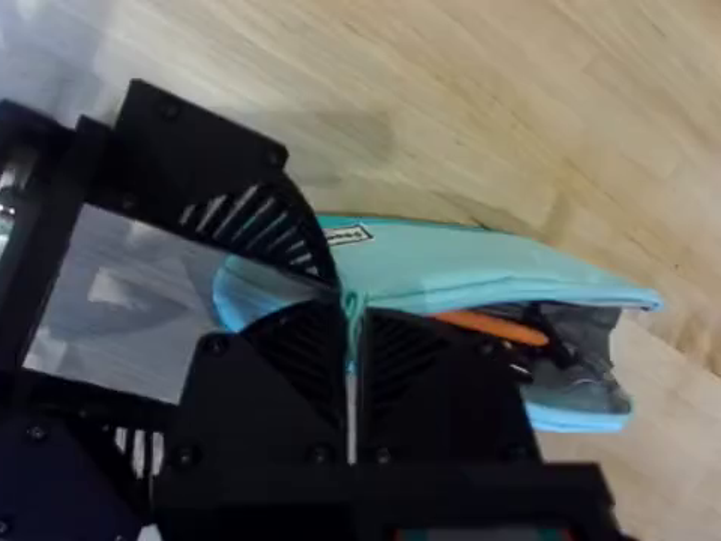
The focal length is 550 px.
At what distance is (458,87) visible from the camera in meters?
0.326

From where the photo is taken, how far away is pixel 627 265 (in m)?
0.385

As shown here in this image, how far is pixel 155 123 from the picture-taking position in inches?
7.04

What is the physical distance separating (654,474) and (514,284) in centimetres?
30.9

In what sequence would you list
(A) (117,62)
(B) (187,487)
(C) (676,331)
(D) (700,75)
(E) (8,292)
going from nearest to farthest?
(B) (187,487) → (E) (8,292) → (A) (117,62) → (D) (700,75) → (C) (676,331)

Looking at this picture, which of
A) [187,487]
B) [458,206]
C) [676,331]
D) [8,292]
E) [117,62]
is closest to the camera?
[187,487]

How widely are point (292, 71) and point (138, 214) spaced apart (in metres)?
0.148

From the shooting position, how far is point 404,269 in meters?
0.212

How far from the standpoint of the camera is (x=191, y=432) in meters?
0.142

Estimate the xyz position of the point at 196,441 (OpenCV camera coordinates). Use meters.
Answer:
(-0.042, 0.044, 0.140)

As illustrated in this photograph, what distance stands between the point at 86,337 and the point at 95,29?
15.5 centimetres

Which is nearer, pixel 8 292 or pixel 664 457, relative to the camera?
pixel 8 292

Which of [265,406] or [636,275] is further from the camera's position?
[636,275]

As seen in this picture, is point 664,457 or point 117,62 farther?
point 664,457

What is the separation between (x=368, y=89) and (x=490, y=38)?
0.083 metres

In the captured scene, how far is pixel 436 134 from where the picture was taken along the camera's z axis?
1.071 ft

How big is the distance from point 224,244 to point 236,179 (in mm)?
31

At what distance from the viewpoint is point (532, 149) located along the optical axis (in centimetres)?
34.8

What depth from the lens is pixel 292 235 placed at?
0.720 feet

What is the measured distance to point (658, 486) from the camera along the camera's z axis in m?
0.429

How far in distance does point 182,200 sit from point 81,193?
34 mm

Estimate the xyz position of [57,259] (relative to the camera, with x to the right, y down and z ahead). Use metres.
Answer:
(-0.088, -0.003, 0.158)

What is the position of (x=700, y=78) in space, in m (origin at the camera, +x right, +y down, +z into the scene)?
(0.232, -0.131, 0.379)
